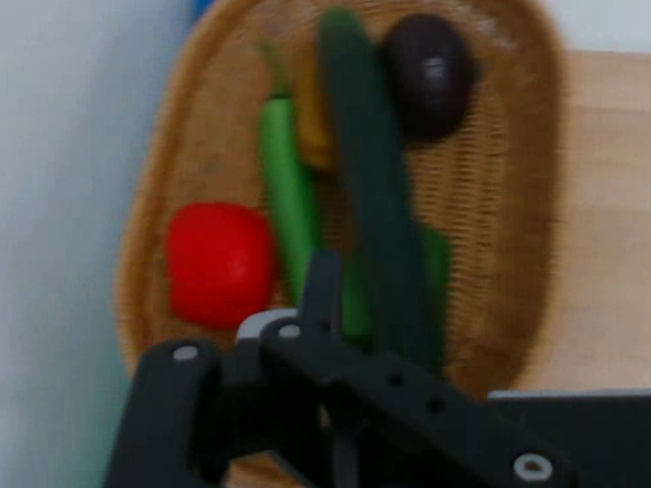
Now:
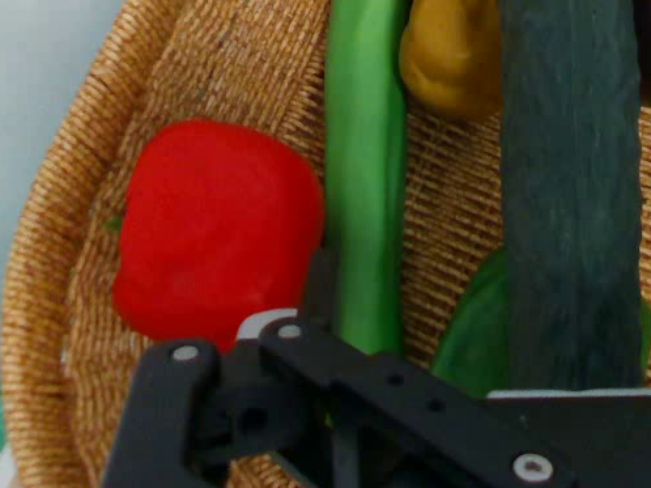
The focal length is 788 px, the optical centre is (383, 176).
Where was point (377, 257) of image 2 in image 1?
[308, 255]
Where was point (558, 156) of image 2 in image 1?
[363, 164]
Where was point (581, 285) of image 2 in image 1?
[381, 217]
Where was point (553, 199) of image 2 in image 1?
[364, 184]
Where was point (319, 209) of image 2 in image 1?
[269, 236]
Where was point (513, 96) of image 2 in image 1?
[340, 145]
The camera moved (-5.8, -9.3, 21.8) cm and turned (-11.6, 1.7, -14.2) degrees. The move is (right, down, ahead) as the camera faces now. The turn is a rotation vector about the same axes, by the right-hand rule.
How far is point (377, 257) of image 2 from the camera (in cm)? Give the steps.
Match in image 1: (308, 255)
Lens distortion: small
Without the rotation = (308, 255) rotated by (11.6, -1.7, 14.2) degrees = (287, 73)
Parallax in y = 73 - 257 = -184 px
Pixels from centre = 73 - 176 = -103 px
Depth = (focal length × move down - pixels from centre × move ahead) / parallax = (788 × (-9.3) - (-103) × 21.8) / (-184) = (-7328.4 - (-2245.4)) / (-184) = -5083 / (-184) = 27.6 cm
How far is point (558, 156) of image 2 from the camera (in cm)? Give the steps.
Match in image 1: (363, 164)
Lens distortion: small
Without the rotation = (363, 164) rotated by (11.6, -1.7, 14.2) degrees = (363, -4)
Parallax in x = 363 - 558 = -195 px
Pixels from centre = 363 - 383 = -20 px
Depth = (focal length × move right - pixels from centre × move ahead) / parallax = (788 × (-5.8) - (-20) × 21.8) / (-195) = (-4570.4 - (-436)) / (-195) = -4134.4 / (-195) = 21.2 cm
